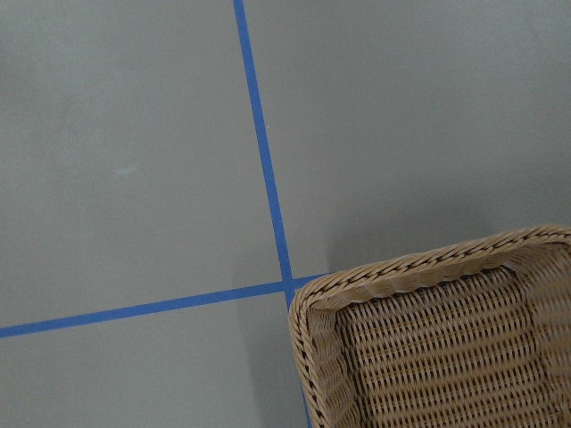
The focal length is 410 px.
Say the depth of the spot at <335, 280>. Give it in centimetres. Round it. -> 33 centimetres.
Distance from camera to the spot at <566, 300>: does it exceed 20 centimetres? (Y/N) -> Y
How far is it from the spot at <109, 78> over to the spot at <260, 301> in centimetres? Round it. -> They're about 28 centimetres apart.
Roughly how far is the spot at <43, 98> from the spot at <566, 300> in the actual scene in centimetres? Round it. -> ~53 centimetres
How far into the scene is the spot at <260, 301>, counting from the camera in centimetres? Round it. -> 39 centimetres, roughly.
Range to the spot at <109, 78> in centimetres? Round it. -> That's 43 centimetres.
